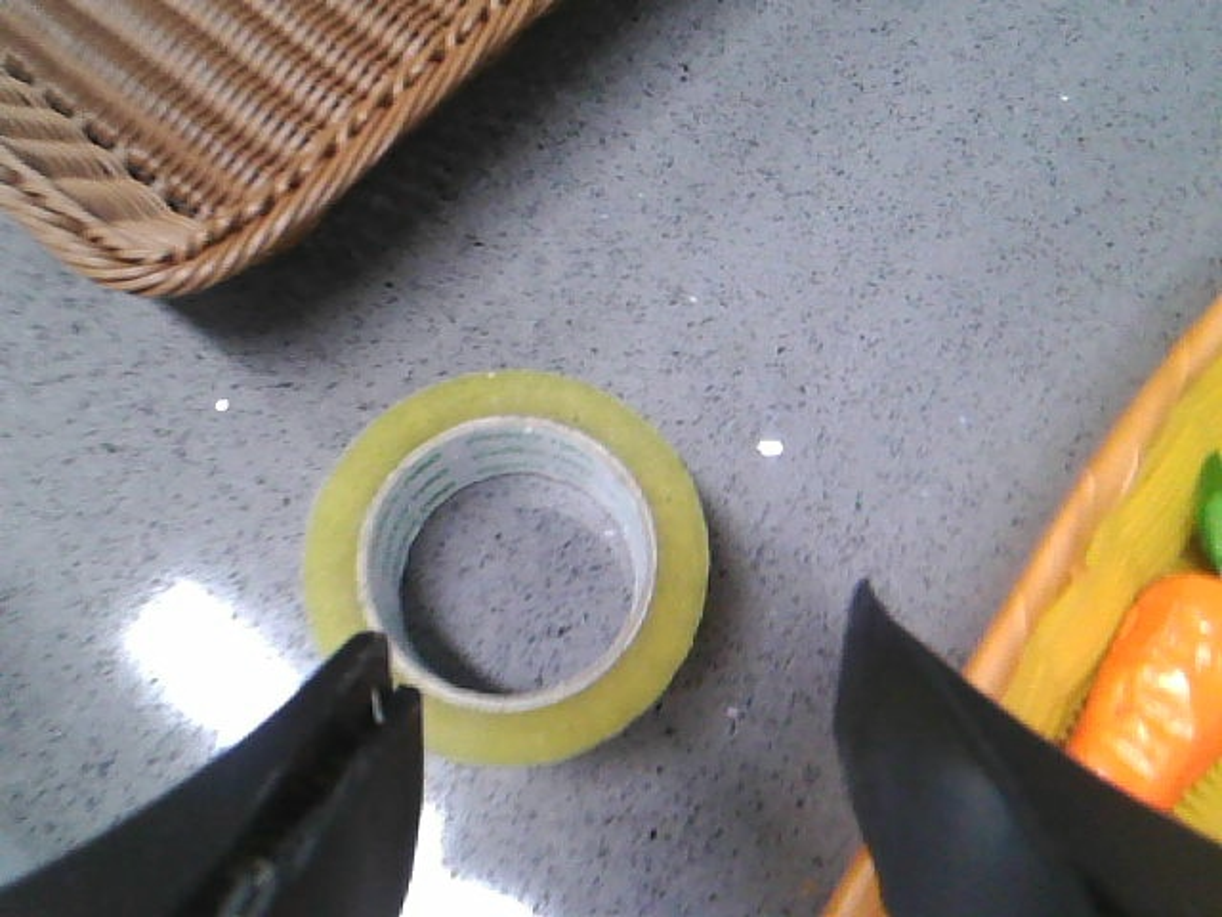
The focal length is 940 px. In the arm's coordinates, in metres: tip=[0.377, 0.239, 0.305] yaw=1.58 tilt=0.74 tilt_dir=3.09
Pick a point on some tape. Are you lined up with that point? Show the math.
Tape: at (508, 566)
Going straight down, the gripper lands at: (595, 767)
Offset right in the image: about -0.028 m
Offset up in the image: about 0.061 m
Image right, in the arm's axes = (cos(yaw), sin(yaw)) = (cos(1.58), sin(1.58)) = (-0.009, 1.000)
Image up, in the arm's axes = (-sin(yaw), cos(yaw)) = (-1.000, -0.009)
Move = offset right * image right + offset up * image up = -0.028 * (-0.009, 1.000) + 0.061 * (-1.000, -0.009) = (-0.061, -0.029) m
New position = tip + move = (0.377, 0.239) + (-0.061, -0.029) = (0.316, 0.210) m
Length of the move = sqrt((-0.061)^2 + (-0.029)^2) = 0.068 m
Lined up (within 0.02 m)? 0.068 >= 0.02, so no
